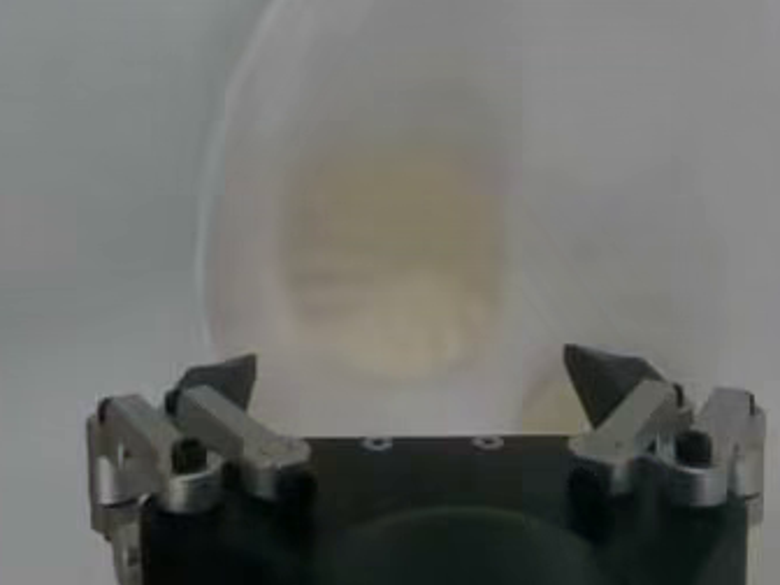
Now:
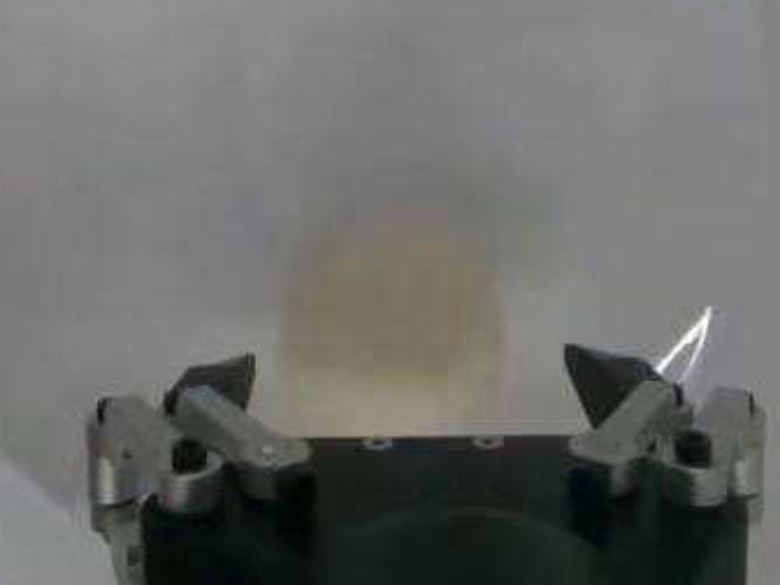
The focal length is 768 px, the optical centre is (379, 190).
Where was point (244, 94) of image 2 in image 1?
[506, 226]
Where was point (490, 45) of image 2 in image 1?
[725, 186]
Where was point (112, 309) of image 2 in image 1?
[381, 411]
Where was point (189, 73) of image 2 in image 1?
[462, 207]
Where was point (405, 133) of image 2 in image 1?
[641, 265]
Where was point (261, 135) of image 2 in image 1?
[517, 264]
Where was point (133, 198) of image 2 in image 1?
[407, 316]
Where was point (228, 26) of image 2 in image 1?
[498, 167]
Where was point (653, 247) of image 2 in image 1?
out of view
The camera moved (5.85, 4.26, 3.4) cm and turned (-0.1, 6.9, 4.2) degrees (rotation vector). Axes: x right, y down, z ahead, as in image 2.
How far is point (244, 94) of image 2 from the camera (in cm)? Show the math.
In image 1: (506, 226)
Lens distortion: small
Corrected for the turn = (506, 226) rotated by (0.1, -6.9, -4.2) degrees = (415, 218)
Parallax in x = 415 - 244 = 171 px
Pixels from centre = 415 - 379 = 36 px
Depth = (focal length * move right - pixels from centre * move ahead) / parallax = (768 * 5.85 - 36 * 3.4) / 171 = (4492.8 - 122.4) / 171 = 4370.4 / 171 = 25.6 cm
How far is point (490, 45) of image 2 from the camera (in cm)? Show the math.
In image 1: (725, 186)
Lens distortion: small
Corrected for the turn = (725, 186) rotated by (0.1, -6.9, -4.2) degrees = (618, 164)
Parallax in x = 618 - 490 = 128 px
Pixels from centre = 618 - 379 = 239 px
Depth = (focal length * move right - pixels from centre * move ahead) / parallax = (768 * 5.85 - 239 * 3.4) / 128 = (4492.8 - 812.6) / 128 = 3680.2 / 128 = 28.8 cm
